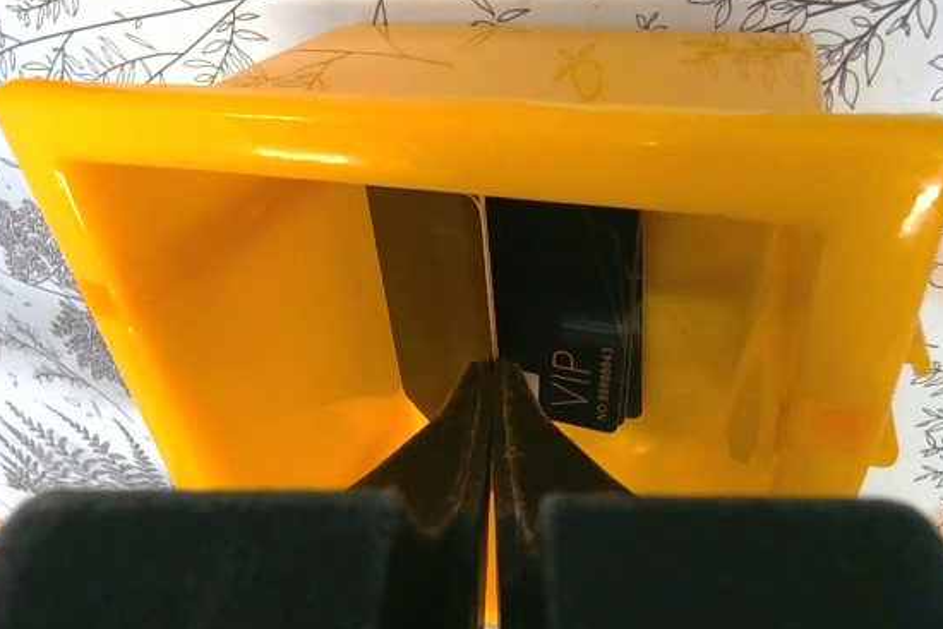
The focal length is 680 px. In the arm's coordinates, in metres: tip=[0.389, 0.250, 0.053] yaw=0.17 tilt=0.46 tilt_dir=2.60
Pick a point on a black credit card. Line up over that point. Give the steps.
Black credit card: pixel (564, 261)
Where the gripper would land: (516, 335)
Offset right in the image ≈ 0.011 m
Offset up in the image ≈ 0.022 m
Image right, in the arm's axes = (cos(yaw), sin(yaw)) = (cos(0.17), sin(0.17)) = (0.986, 0.169)
Image up, in the arm's axes = (-sin(yaw), cos(yaw)) = (-0.169, 0.986)
Move = offset right × image right + offset up × image up = 0.011 × (0.986, 0.169) + 0.022 × (-0.169, 0.986) = (0.007, 0.024) m
Target = tip + move = (0.389, 0.250) + (0.007, 0.024) = (0.396, 0.274) m
Length of the move = √(0.007² + 0.024²) = 0.025 m
Lined up before the move (within 0.02 m)? 0.025 ≥ 0.02, so no
